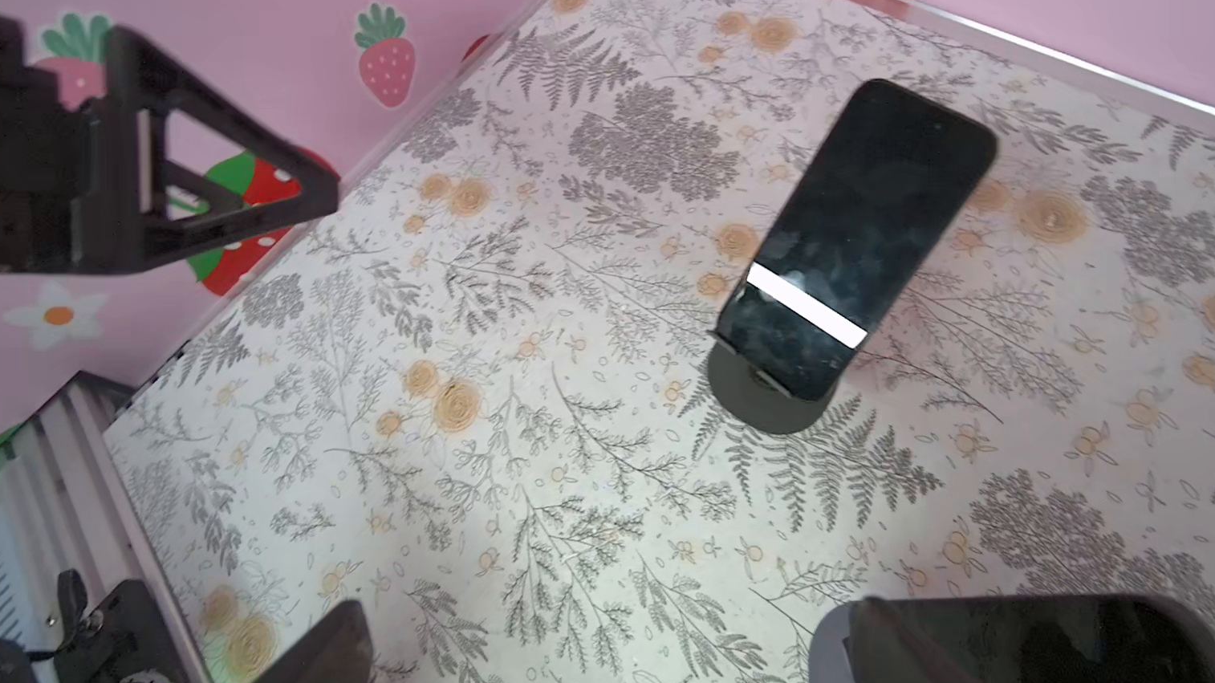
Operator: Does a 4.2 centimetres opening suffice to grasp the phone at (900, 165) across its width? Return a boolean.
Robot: False
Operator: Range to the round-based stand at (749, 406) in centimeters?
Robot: 36.1 centimetres.
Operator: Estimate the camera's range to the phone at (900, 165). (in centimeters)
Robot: 26.1 centimetres.
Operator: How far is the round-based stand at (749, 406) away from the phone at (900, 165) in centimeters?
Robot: 16.4 centimetres.
